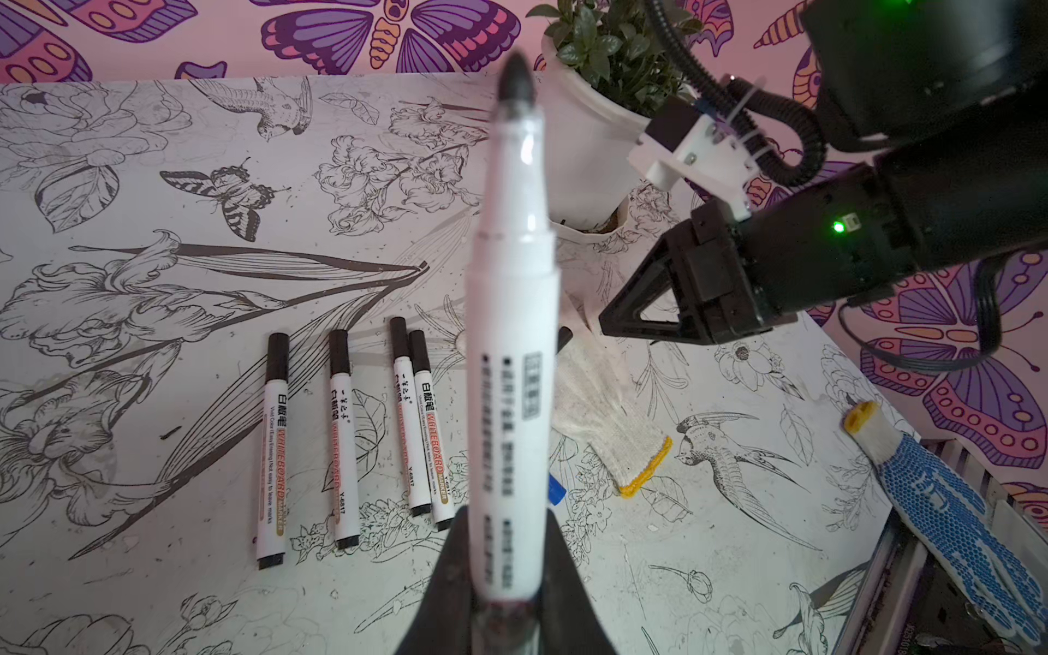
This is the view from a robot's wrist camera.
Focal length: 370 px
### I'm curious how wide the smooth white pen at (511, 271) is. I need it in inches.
0.5 in

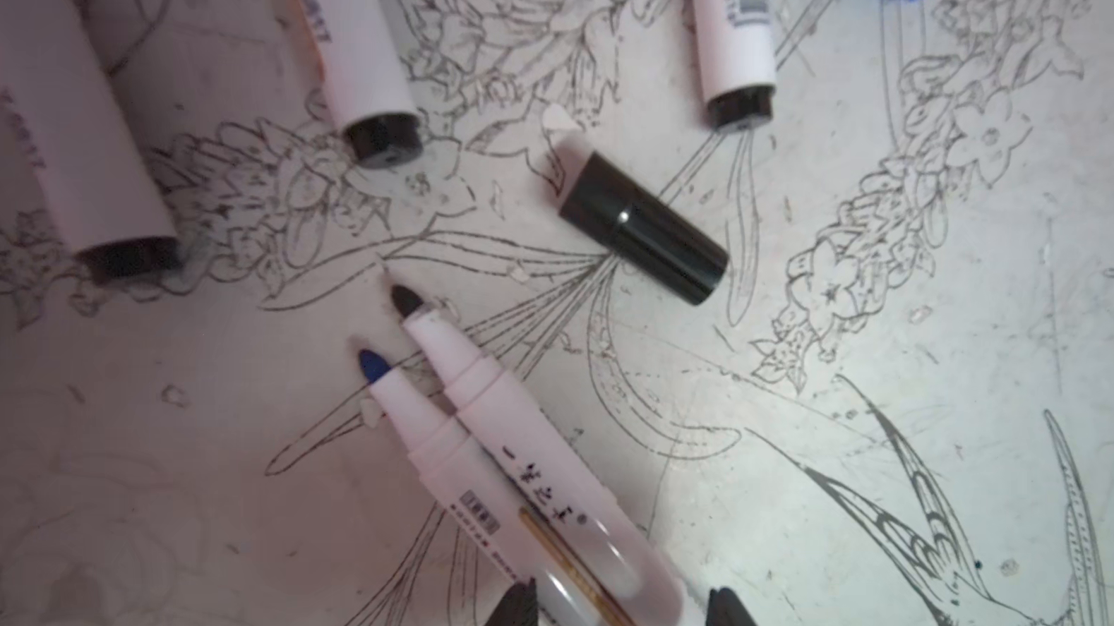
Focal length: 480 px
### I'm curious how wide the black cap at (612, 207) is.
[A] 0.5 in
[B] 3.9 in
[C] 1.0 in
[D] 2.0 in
[A]

